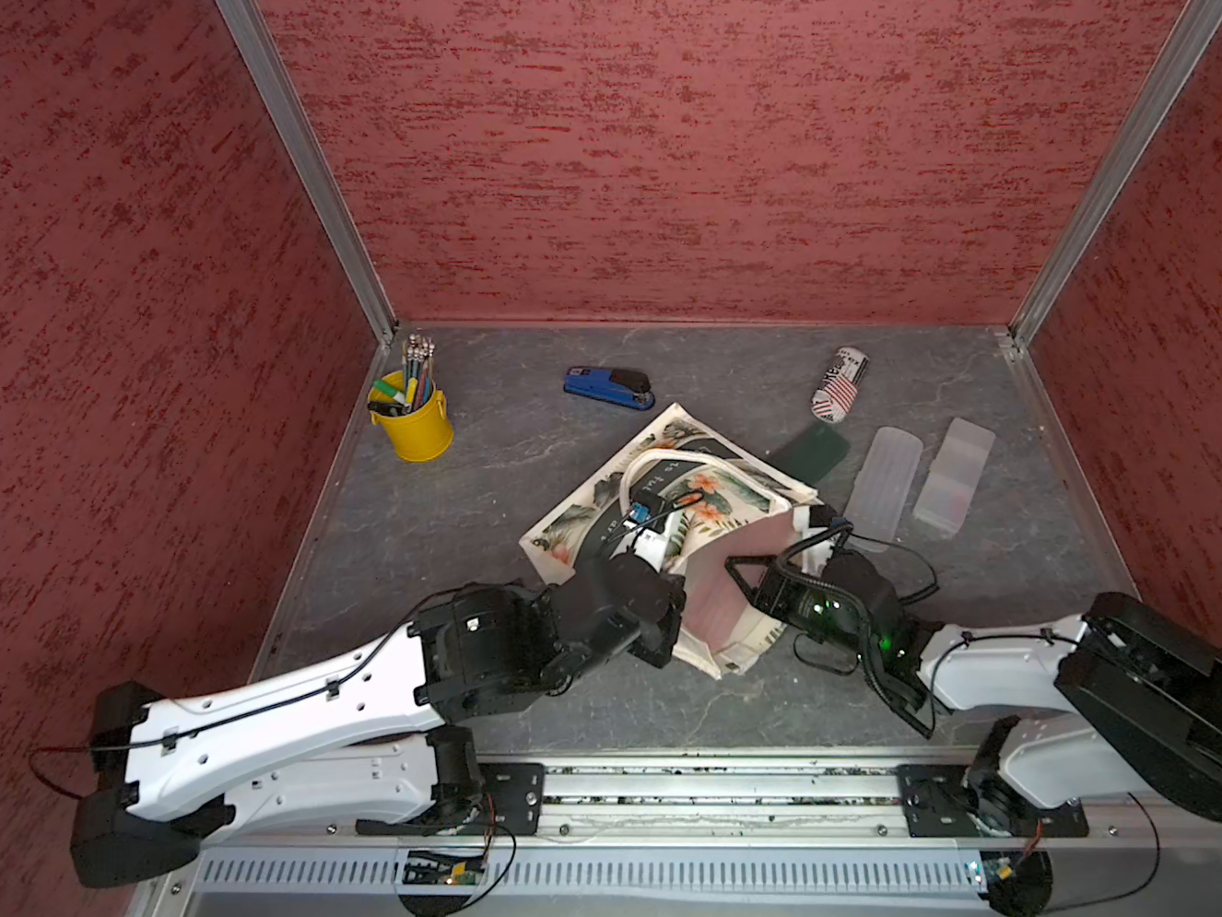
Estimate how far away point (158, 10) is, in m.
0.72
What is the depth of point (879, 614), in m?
0.65
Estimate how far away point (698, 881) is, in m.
0.71
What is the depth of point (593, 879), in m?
0.72
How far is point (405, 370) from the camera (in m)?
0.96
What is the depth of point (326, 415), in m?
1.08
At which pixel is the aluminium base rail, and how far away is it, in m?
(539, 850), 0.732 m
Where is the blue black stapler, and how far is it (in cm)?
(623, 387), 110.1 cm
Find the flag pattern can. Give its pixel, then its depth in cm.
(832, 401), 108.8 cm
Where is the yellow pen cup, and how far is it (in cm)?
(405, 401), 98.9 cm
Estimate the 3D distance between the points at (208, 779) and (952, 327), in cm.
120.5
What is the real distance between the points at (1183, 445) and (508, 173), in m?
1.02
